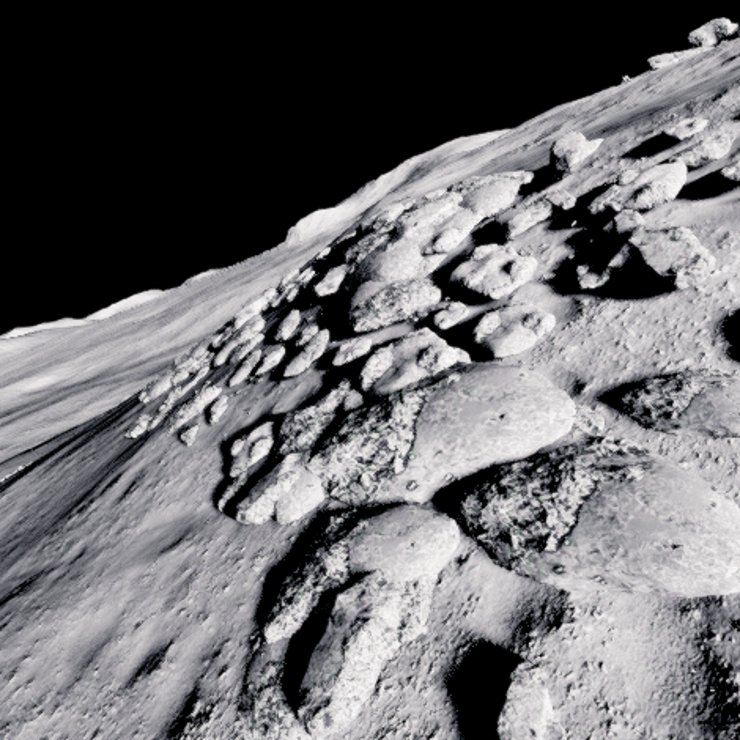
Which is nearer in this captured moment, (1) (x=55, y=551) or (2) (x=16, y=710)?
(2) (x=16, y=710)

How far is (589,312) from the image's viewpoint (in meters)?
6.16

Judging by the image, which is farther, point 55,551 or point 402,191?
point 402,191

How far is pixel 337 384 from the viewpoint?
24.1 ft

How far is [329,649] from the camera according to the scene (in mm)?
3906

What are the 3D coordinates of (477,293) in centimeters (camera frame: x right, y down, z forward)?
(147, -105, 731)

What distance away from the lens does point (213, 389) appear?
34.8 feet

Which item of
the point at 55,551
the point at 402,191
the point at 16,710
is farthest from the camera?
the point at 402,191

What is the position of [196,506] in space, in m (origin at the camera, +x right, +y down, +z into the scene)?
(-2.69, 2.10, 7.44)

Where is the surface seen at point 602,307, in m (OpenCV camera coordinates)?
(2.63, -0.70, 6.13)

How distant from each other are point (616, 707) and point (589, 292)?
4654 mm

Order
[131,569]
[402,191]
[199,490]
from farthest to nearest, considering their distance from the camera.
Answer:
[402,191]
[199,490]
[131,569]

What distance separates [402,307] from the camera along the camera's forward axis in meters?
7.97

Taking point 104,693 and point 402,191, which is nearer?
point 104,693

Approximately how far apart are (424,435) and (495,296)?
2.65 metres

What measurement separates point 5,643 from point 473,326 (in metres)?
8.22

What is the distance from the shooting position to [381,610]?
4053mm

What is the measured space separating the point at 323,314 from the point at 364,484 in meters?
5.93

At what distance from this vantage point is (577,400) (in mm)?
5154

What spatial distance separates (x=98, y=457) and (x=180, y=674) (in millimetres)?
10699

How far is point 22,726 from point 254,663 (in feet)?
11.0

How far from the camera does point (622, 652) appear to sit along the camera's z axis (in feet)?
10.9

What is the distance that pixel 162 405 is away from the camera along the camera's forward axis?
13.4 m
